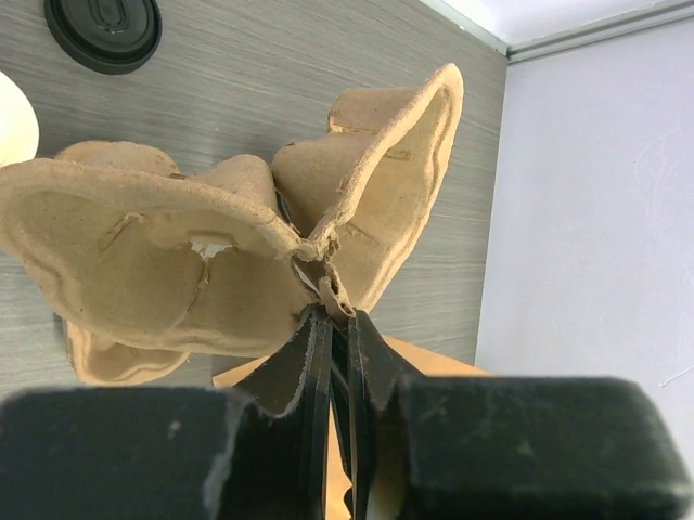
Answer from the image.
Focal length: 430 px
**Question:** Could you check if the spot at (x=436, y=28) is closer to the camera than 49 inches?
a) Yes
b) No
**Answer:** a

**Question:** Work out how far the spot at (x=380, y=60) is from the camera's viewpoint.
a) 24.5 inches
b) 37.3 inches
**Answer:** a

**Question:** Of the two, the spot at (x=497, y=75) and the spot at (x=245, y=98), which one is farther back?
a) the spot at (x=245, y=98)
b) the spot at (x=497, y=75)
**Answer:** b

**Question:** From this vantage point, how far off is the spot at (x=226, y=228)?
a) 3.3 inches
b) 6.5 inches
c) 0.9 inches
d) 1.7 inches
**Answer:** b

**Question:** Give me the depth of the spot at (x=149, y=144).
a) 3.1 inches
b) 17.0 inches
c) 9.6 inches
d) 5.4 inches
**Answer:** b

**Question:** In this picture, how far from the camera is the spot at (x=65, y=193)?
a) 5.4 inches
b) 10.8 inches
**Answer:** a

